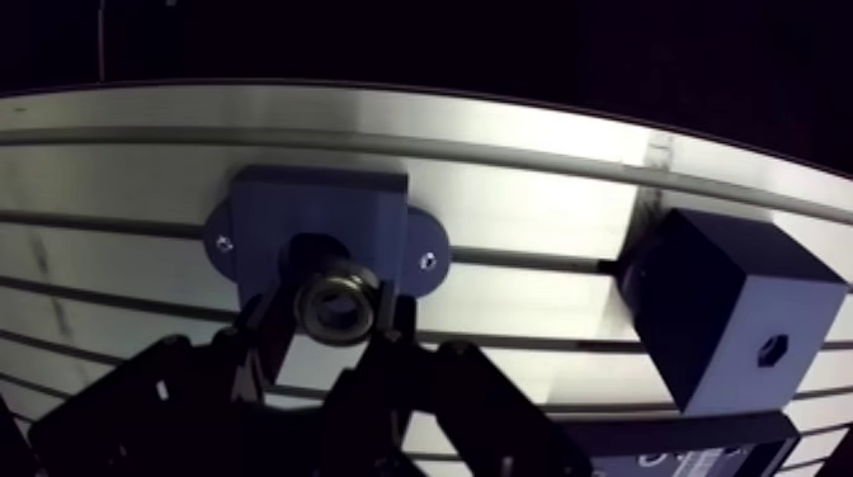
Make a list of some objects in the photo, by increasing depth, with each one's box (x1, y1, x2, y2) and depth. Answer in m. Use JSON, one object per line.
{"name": "black electronic device", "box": [621, 209, 848, 416], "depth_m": 0.167}
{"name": "black electronic device", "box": [564, 411, 800, 477], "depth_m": 0.267}

